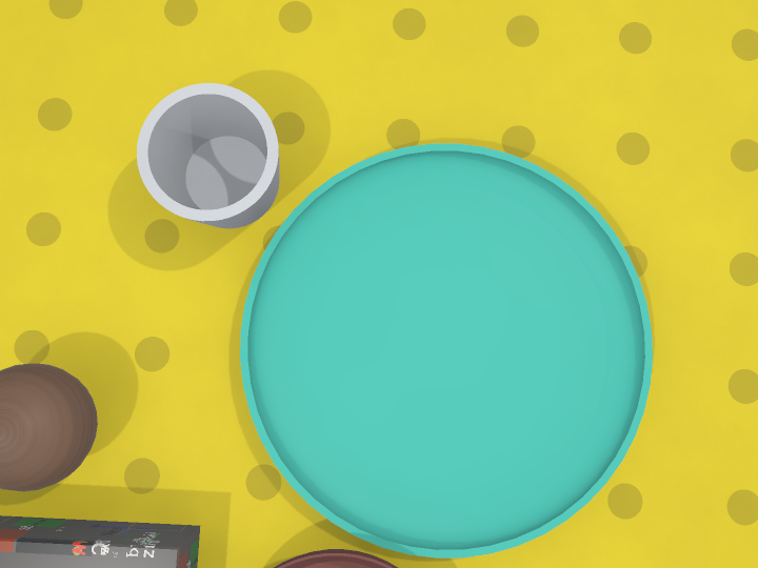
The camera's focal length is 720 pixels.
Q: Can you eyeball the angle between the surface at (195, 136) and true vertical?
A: 6°.
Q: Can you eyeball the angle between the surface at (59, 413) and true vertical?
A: 40°.
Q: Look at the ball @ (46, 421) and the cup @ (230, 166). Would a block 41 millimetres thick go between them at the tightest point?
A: Yep.
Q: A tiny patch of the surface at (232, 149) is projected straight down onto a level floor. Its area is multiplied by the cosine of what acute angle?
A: 0°.
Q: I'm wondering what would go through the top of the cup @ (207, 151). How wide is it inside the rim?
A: 52 millimetres.
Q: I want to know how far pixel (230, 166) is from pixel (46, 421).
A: 146 millimetres.
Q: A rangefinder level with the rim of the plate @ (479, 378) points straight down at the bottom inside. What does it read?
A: 11 millimetres.
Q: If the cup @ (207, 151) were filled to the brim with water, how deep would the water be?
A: 47 millimetres.
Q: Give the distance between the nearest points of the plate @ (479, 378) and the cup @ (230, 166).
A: 11 millimetres.
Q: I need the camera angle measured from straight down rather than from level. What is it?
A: 5°.
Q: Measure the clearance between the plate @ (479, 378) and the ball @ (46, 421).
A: 68 millimetres.
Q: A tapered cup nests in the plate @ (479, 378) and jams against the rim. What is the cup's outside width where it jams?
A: 192 millimetres.
